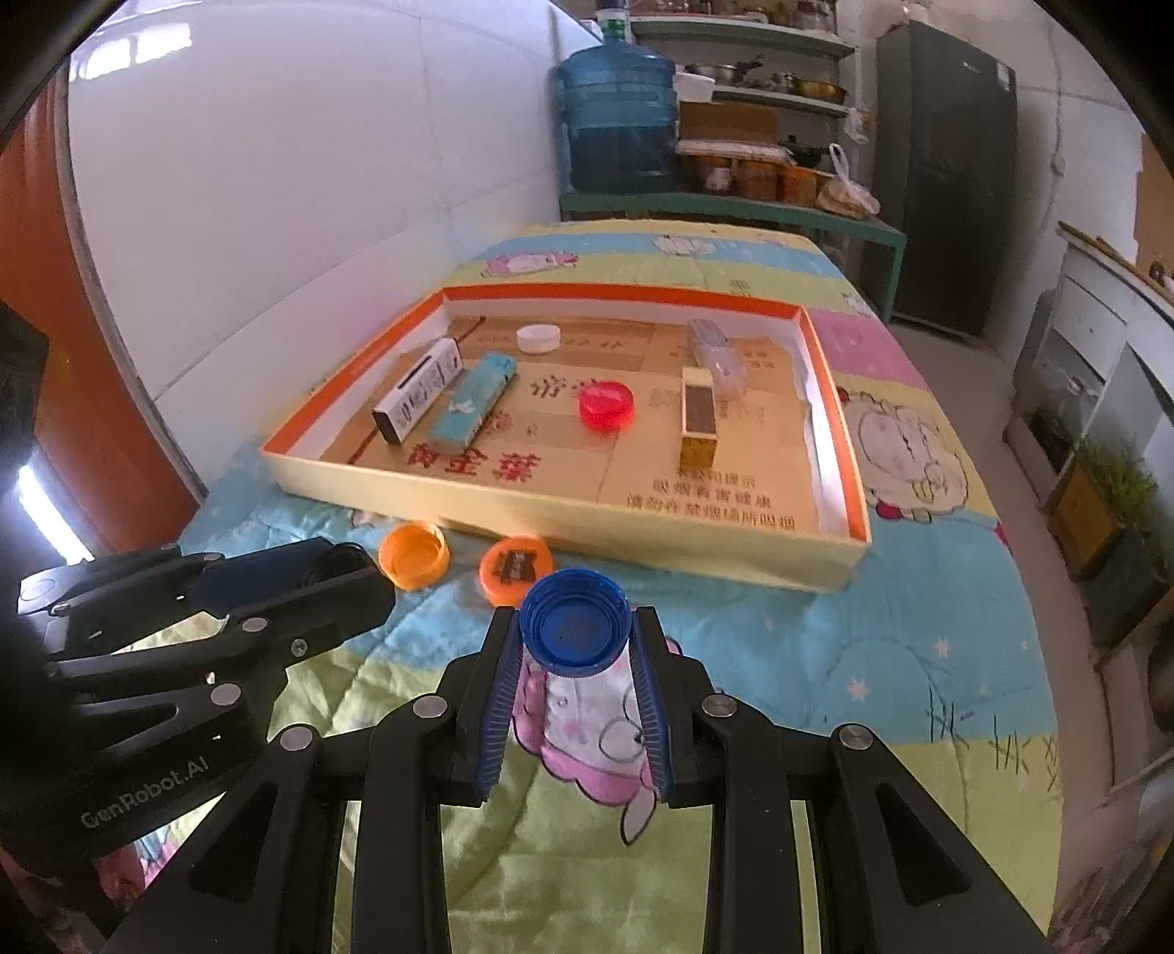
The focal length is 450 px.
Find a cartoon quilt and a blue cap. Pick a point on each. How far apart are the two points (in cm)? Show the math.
Cartoon quilt: at (927, 650), depth ~ 13.9 cm
Blue cap: at (577, 617), depth ~ 12.6 cm
Offset in the image plane ~ 14.7 cm
Depth offset = 13.9 - 12.6 = 1.3 cm
Distance = sqrt(offset in the image plane**2 + depth offset**2) = sqrt(14.7**2 + 1.3**2) = 14.8 cm
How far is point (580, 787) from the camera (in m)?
0.124
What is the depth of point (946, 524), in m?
0.180
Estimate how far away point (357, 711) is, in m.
0.144
